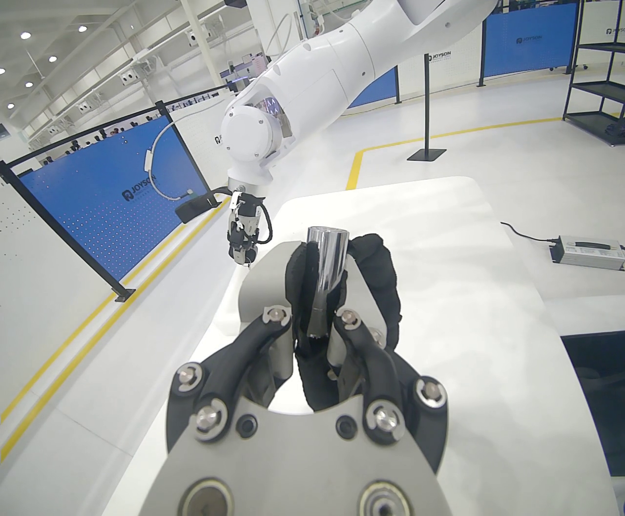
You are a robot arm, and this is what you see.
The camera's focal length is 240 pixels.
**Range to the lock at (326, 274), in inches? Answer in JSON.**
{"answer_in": 4.1}

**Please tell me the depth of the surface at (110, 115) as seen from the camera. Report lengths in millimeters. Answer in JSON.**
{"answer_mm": 4433}

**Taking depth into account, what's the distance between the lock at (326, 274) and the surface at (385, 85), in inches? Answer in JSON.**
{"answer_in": 220.5}

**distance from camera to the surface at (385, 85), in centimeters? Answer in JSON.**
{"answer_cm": 427.5}

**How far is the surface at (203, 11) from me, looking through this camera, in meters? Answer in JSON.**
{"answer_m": 4.231}

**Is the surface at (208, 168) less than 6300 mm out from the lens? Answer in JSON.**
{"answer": true}

